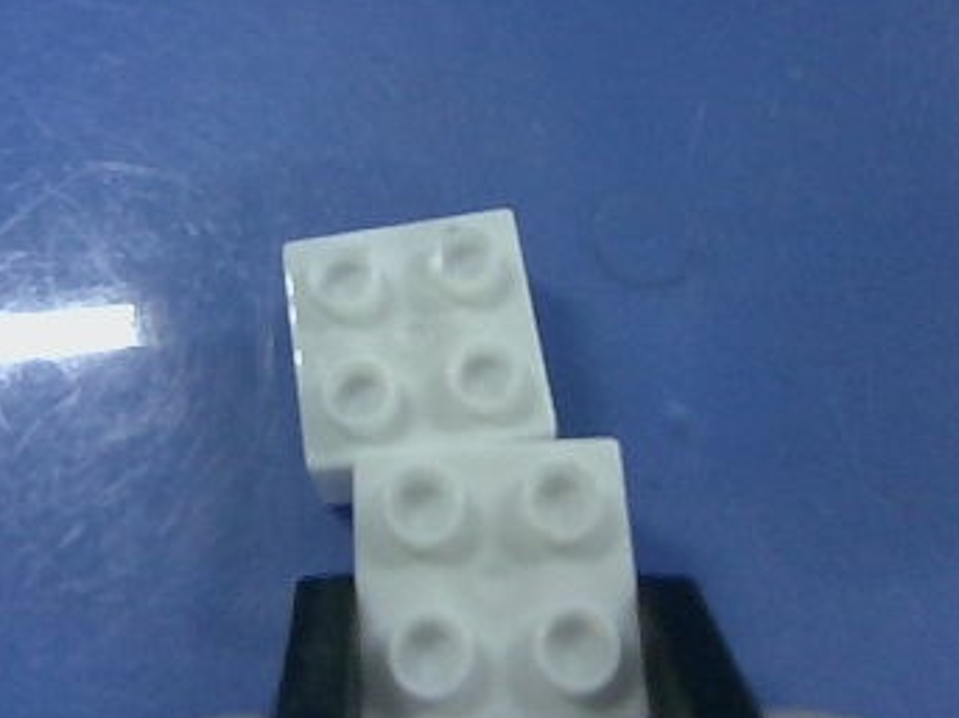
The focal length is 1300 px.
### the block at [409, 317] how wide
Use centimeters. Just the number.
3.1

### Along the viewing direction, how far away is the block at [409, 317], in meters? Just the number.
0.170

